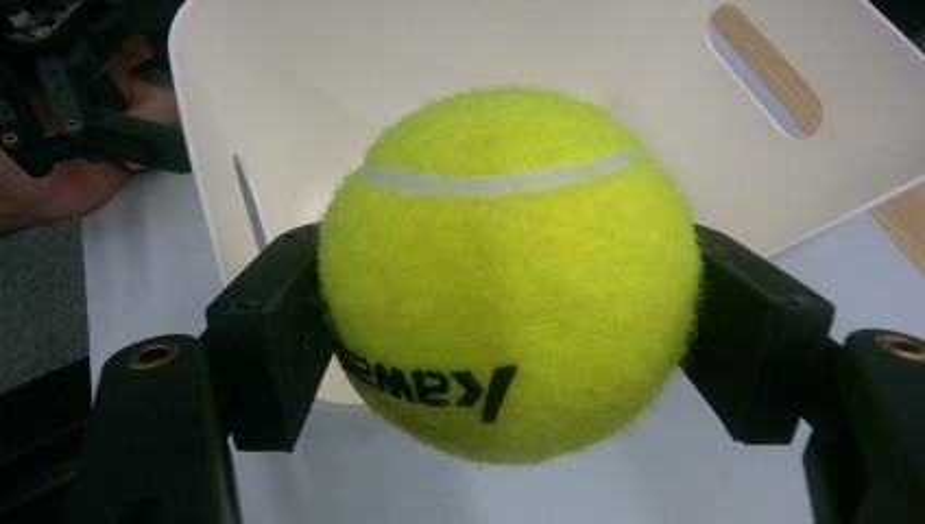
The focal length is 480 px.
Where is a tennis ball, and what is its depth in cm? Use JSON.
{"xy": [509, 256], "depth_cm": 6.4}
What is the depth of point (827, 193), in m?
0.21
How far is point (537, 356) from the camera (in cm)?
6.6
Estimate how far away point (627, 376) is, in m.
0.07
